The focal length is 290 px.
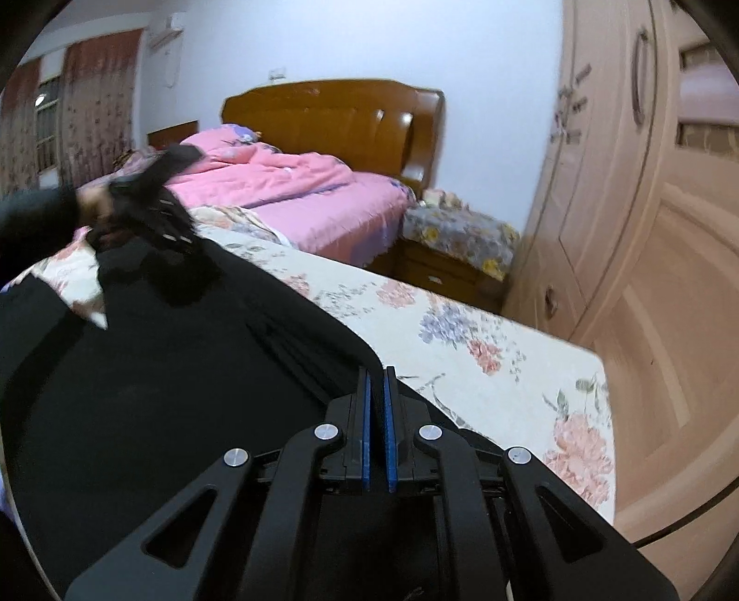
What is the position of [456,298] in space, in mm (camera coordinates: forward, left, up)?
(1419, -439, 13)

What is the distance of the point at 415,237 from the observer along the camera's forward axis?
1333 mm

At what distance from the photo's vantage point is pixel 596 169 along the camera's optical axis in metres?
0.467

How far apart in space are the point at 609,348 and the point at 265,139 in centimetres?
211.8

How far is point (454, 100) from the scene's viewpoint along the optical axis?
126.3 cm

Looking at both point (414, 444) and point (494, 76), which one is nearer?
point (414, 444)

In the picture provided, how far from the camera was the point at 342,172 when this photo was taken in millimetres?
1277

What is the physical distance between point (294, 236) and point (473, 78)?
1336mm

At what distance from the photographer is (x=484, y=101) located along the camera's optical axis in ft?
3.908

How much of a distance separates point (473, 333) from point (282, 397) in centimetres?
25.2

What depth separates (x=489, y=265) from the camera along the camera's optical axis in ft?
4.018

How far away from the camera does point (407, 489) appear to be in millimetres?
60

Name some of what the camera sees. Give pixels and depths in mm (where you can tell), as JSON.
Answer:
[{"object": "pink quilt", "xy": [287, 183], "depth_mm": 1078}, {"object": "nightstand", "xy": [454, 239], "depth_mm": 1260}, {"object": "wooden wardrobe", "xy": [649, 230]}, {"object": "pants", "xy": [161, 370]}]

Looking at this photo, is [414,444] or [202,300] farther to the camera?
[202,300]

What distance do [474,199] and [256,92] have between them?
1.778 meters

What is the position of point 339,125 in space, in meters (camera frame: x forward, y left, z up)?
(1.483, 0.180, 1.041)

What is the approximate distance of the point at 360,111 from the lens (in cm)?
141.6

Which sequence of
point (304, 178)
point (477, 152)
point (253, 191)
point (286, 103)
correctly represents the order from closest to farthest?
point (253, 191), point (304, 178), point (477, 152), point (286, 103)
